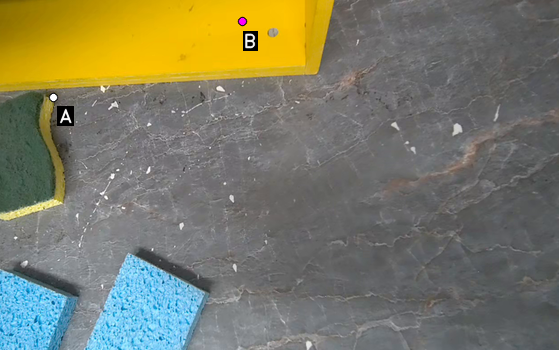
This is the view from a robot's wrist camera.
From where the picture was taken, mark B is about 31 cm away.
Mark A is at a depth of 29 cm.
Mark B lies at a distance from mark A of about 21 cm.
